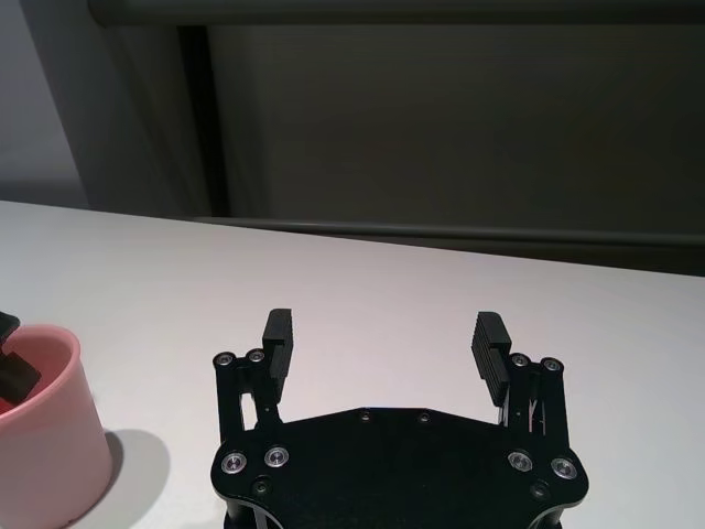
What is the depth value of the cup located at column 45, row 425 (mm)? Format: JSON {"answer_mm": 182}
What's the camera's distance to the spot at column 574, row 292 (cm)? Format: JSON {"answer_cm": 38.6}
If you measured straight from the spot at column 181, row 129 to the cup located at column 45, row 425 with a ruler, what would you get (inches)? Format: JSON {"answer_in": 32.0}
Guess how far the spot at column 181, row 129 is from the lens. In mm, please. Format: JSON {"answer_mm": 879}
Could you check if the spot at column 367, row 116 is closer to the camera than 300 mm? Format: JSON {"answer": false}
